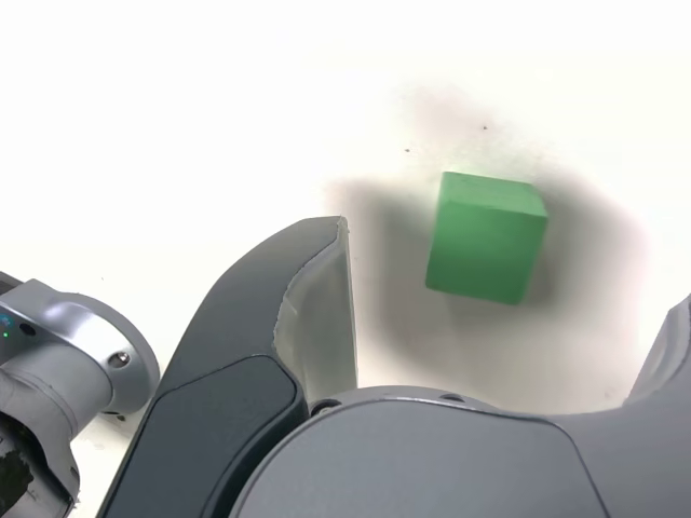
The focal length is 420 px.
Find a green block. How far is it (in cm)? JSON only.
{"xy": [490, 226], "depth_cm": 15.8}
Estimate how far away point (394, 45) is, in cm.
17.5
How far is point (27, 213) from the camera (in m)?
0.269
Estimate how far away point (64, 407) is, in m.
0.254
